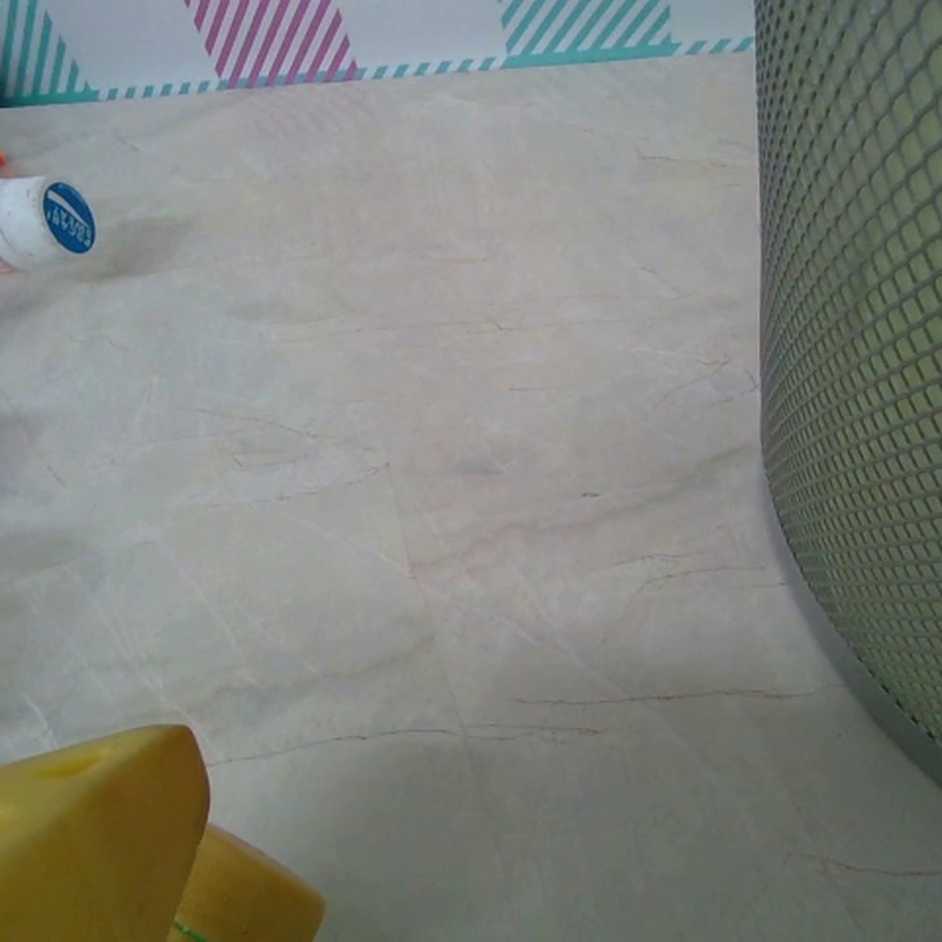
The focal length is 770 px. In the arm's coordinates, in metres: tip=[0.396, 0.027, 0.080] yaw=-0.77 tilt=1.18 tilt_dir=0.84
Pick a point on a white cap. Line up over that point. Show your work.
White cap: at (36, 220)
Spot straight below the gripper: (626, 899)
Offset right in the picture ≈ -0.189 m
Offset up in the picture ≈ 0.204 m
Picture right, in the arm's axes = (cos(yaw), sin(yaw)) = (cos(-0.77), sin(-0.77)) = (0.718, -0.696)
Picture up, in the arm's axes = (-sin(yaw), cos(yaw)) = (0.696, 0.718)
Move = offset right × picture right + offset up × picture up = -0.189 × (0.718, -0.696) + 0.204 × (0.696, 0.718) = (0.006, 0.278) m
Target = tip + move = (0.396, 0.027) + (0.006, 0.278) = (0.402, 0.305) m
Distance to move = √(0.006² + 0.278²) = 0.278 m
Lined up before moving (within 0.02 m)? 0.278 ≥ 0.02, so no
